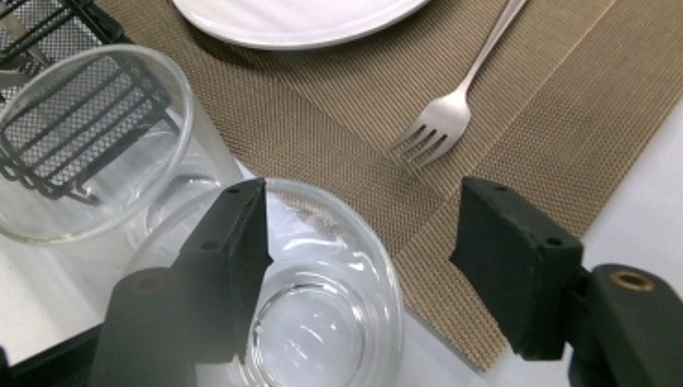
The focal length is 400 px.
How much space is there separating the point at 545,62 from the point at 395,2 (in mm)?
89

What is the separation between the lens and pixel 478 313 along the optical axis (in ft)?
0.550

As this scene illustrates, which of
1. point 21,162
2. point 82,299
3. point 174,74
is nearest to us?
point 174,74

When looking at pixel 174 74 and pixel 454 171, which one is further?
pixel 454 171

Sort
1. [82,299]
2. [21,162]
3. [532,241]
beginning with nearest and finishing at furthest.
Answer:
[532,241] < [21,162] < [82,299]

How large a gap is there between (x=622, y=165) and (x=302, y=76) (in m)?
0.166

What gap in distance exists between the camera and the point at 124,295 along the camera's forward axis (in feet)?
0.208

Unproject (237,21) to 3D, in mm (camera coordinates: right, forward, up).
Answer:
(-63, 241, 105)

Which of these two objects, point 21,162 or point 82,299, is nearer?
point 21,162

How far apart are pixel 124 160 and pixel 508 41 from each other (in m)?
0.216

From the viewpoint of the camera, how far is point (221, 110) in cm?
22.7

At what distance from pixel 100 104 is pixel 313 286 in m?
0.121

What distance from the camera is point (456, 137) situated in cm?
19.7

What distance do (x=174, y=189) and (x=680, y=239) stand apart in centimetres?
22.9

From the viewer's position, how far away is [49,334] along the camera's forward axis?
0.186m

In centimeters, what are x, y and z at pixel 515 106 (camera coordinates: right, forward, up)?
(8.8, 20.5, 4.4)

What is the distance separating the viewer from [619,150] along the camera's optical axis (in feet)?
0.619

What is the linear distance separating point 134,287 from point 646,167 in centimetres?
21.1

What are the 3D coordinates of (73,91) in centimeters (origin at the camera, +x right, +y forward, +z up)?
(-10.5, 15.2, 4.0)

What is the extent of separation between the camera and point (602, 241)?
0.573 feet

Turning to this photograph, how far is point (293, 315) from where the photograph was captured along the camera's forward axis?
0.578 feet

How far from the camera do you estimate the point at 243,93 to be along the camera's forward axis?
0.755ft

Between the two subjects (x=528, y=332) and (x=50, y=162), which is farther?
(x=50, y=162)
